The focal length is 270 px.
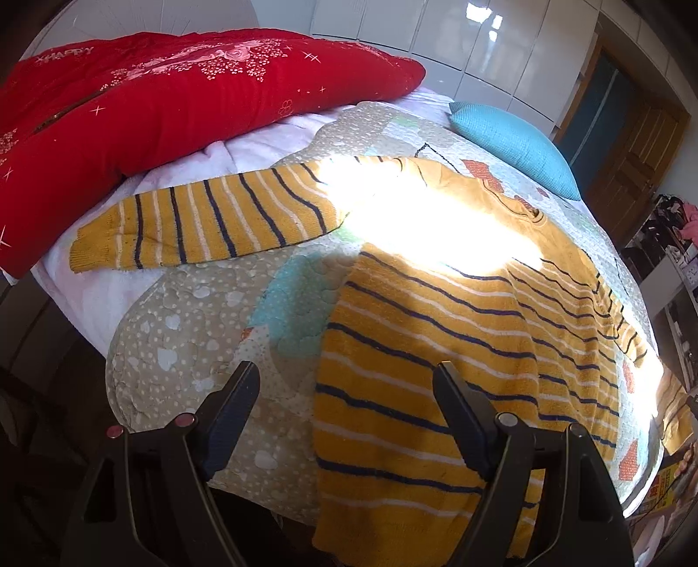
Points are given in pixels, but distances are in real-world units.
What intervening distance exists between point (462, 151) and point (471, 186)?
194mm

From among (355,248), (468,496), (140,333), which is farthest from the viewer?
(355,248)

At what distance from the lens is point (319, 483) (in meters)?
0.12

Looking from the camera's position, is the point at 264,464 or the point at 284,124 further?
the point at 284,124

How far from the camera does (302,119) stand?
42.8cm

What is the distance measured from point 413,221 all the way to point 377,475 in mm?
259

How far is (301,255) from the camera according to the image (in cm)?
22.8

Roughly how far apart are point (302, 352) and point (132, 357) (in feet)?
0.43

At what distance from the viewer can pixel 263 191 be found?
262mm

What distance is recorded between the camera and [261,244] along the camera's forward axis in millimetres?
213

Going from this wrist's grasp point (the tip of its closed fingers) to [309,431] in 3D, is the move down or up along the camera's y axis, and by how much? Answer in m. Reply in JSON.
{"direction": "down", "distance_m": 0.052}

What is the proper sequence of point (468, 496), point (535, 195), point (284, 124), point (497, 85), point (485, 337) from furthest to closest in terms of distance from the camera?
point (497, 85) → point (535, 195) → point (284, 124) → point (485, 337) → point (468, 496)

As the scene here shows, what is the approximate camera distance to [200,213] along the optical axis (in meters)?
0.23

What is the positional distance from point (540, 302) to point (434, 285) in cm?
15.0

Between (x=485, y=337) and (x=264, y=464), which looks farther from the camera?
(x=485, y=337)

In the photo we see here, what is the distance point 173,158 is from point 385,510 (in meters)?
0.45

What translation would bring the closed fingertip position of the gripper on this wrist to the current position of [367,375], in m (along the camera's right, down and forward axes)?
(0.013, 0.018, 0.030)

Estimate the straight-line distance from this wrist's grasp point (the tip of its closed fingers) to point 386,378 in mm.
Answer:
46

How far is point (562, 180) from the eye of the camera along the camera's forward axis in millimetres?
506

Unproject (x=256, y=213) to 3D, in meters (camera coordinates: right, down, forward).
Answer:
(-0.086, -0.074, 0.238)

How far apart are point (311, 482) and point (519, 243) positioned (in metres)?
0.38

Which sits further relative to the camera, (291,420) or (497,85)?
(497,85)

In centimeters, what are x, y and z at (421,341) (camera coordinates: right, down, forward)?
(5.4, 3.6, 18.6)

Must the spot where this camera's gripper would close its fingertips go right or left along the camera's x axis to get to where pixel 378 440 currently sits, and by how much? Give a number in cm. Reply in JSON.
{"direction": "right", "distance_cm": 2.0}

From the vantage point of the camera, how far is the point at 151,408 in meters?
0.14

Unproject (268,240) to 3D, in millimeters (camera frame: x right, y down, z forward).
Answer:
(-66, -42, 216)

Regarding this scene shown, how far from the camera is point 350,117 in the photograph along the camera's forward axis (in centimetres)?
48.6
